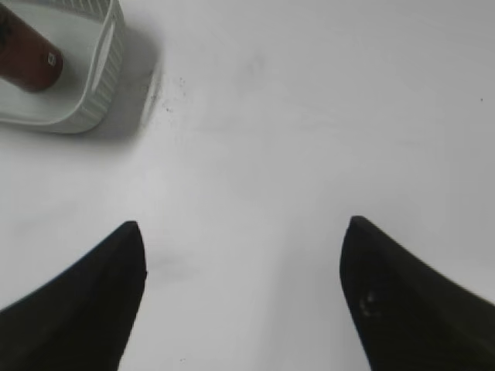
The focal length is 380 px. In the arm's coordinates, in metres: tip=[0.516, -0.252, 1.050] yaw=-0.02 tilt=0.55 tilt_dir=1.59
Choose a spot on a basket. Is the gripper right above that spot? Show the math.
Basket: at (105, 73)
Where the gripper would land: (247, 229)
Offset right in the picture ≈ -0.124 m
Offset up in the picture ≈ 0.139 m
Picture right, in the arm's axes = (cos(yaw), sin(yaw)) = (cos(-0.02), sin(-0.02)) = (1.000, -0.020)
Picture up, in the arm's axes = (-sin(yaw), cos(yaw)) = (0.020, 1.000)
Move = offset right × picture right + offset up × picture up = -0.124 × (1.000, -0.020) + 0.139 × (0.020, 1.000) = (-0.121, 0.141) m
New position = tip + move = (0.516, -0.252) + (-0.121, 0.141) = (0.395, -0.111) m
Distance to move = √((-0.121)² + 0.141²) = 0.186 m
Lined up (within 0.02 m)? 0.186 ≥ 0.02, so no
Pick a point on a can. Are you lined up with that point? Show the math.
Can: at (28, 58)
Where the gripper would land: (247, 229)
Offset right in the picture ≈ -0.191 m
Offset up in the picture ≈ 0.152 m
Picture right, in the arm's axes = (cos(yaw), sin(yaw)) = (cos(-0.02), sin(-0.02)) = (1.000, -0.020)
Picture up, in the arm's axes = (-sin(yaw), cos(yaw)) = (0.020, 1.000)
Move = offset right × picture right + offset up × picture up = -0.191 × (1.000, -0.020) + 0.152 × (0.020, 1.000) = (-0.188, 0.156) m
New position = tip + move = (0.516, -0.252) + (-0.188, 0.156) = (0.328, -0.096) m
Distance to move = √((-0.188)² + 0.156²) = 0.244 m
Lined up (within 0.02 m)? 0.244 ≥ 0.02, so no
